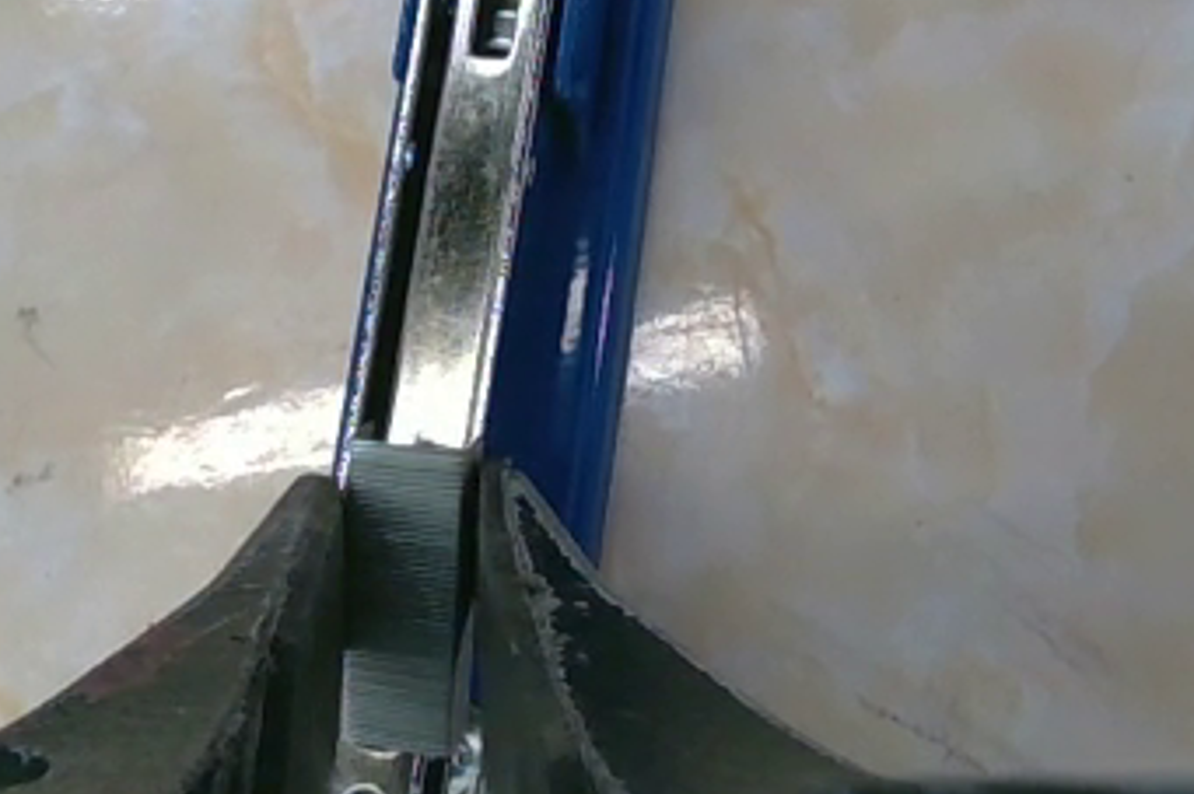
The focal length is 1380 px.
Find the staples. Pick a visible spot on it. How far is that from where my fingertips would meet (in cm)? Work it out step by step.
Where the fingertips would meet: at (413, 506), depth ≈ 14.9 cm
Staples: at (404, 641), depth ≈ 14.9 cm
Ahead = object depth - fingertip depth = 14.9 - 14.9 = 0.0 cm
Right of the fingertips ≈ -0.1 cm
Down from the fingertips ≈ 1.5 cm
Straight-line distance = √(ahead² + right² + down²) = √(0.0² + (-0.1)² + 1.5²) = 1.5 cm
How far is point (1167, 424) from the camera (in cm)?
16.0
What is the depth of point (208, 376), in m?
0.194
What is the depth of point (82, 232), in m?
0.201
